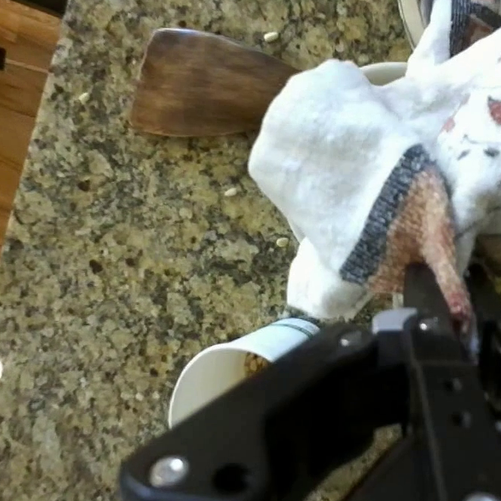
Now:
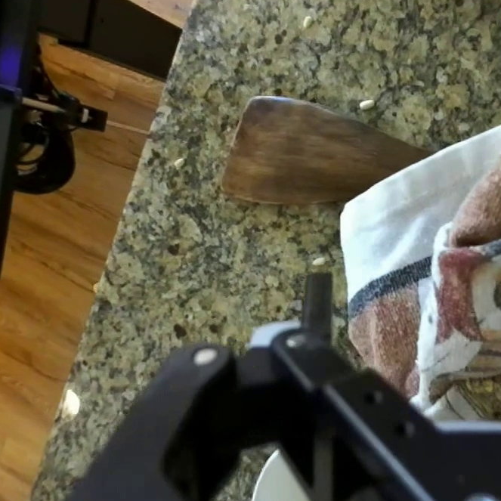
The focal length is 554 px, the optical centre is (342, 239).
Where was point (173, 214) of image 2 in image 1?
[81, 150]
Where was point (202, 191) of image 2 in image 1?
[110, 126]
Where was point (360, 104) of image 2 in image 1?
[265, 36]
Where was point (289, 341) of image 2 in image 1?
on the gripper
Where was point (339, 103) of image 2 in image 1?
[244, 35]
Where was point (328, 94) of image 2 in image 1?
[232, 26]
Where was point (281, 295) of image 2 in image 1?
[195, 226]
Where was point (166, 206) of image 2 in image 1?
[74, 142]
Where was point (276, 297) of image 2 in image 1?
[190, 228]
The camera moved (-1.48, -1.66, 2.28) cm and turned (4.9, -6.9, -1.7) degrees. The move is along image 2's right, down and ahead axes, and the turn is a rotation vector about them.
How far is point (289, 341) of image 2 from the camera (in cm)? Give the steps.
Match in image 1: it moves with the camera, so can't triangulate
Depth ≈ 12.0 cm
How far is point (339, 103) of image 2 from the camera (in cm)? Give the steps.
Match in image 1: (244, 35)
Lens distortion: small
Without the rotation = (244, 35) rotated by (-4.9, 6.9, 1.7) degrees = (319, 88)
Parallax in x = 319 − 339 = -20 px
Pixels from centre = 319 − 342 = -23 px
Depth = (focal length × move right − pixels from centre × move ahead) ÷ parallax = (554 × (-1.48) − (-23) × 2.28) ÷ (-20) = (-819.92 − (-52.44)) ÷ (-20) = -767.48 ÷ (-20) = 38.4 cm
